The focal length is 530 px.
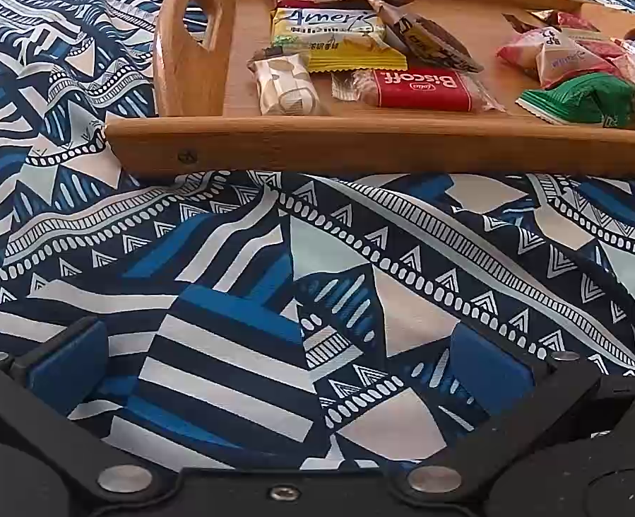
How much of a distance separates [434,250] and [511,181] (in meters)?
0.06

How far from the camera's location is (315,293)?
167 millimetres

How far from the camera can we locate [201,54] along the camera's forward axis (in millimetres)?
246

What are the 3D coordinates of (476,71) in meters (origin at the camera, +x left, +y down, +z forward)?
(-0.094, -0.106, 0.282)

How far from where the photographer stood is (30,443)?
65 millimetres

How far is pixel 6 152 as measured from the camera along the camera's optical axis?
19.4cm

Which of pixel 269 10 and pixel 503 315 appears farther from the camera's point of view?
pixel 269 10

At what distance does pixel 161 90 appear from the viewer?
0.676 ft

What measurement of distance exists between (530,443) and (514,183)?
16.0 centimetres

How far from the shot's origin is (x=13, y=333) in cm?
14.2

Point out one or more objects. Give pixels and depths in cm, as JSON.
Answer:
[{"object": "green pack", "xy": [578, 100], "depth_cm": 23.4}, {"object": "red Biscoff pack", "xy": [419, 88], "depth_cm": 24.8}, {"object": "yellow pack", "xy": [335, 35], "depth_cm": 26.4}, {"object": "wooden tray", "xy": [427, 148], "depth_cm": 20.5}]

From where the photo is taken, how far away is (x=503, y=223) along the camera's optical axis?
194mm

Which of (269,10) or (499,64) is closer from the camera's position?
(499,64)

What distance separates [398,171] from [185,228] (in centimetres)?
8.8

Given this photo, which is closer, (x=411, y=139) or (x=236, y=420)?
(x=236, y=420)

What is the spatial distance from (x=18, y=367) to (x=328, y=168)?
0.476 feet

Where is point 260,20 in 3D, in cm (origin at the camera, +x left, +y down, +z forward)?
(3.6, -15.6, 32.3)

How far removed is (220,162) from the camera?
200 mm
